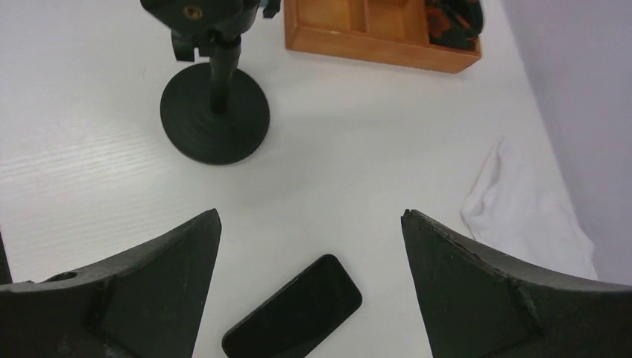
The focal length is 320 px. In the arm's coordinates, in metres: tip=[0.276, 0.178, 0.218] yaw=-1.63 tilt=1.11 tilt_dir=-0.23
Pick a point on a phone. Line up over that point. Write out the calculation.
Phone: pixel (286, 327)
Spot straight below the gripper: (247, 231)
Gap right in the image ≈ 0.043 m
Gap up in the image ≈ -0.099 m
Image right, in the arm's axes = (cos(yaw), sin(yaw)) = (cos(-1.63), sin(-1.63)) = (-0.059, -0.998)
Image up, in the arm's axes = (-sin(yaw), cos(yaw)) = (0.998, -0.059)
Move = gap right · image right + gap up · image up = 0.043 · (-0.059, -0.998) + (-0.099) · (0.998, -0.059) = (-0.101, -0.037) m
Goal = tip + move = (0.276, 0.178) + (-0.101, -0.037) = (0.175, 0.141) m
Distance to move = √((-0.101)² + (-0.037)²) = 0.108 m
Already lined up (within 0.02 m)? 0.108 ≥ 0.02, so no
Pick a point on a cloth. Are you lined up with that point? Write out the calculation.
Cloth: pixel (519, 220)
Spot straight below the gripper: (247, 231)
Gap right in the image ≈ 0.379 m
Gap up in the image ≈ 0.020 m
Image right, in the arm's axes = (cos(yaw), sin(yaw)) = (cos(-1.63), sin(-1.63)) = (-0.059, -0.998)
Image up, in the arm's axes = (-sin(yaw), cos(yaw)) = (0.998, -0.059)
Move = gap right · image right + gap up · image up = 0.379 · (-0.059, -0.998) + 0.020 · (0.998, -0.059) = (-0.002, -0.379) m
Goal = tip + move = (0.276, 0.178) + (-0.002, -0.379) = (0.274, -0.201) m
Distance to move = √((-0.002)² + (-0.379)²) = 0.379 m
Lined up (within 0.02 m)? 0.379 ≥ 0.02, so no
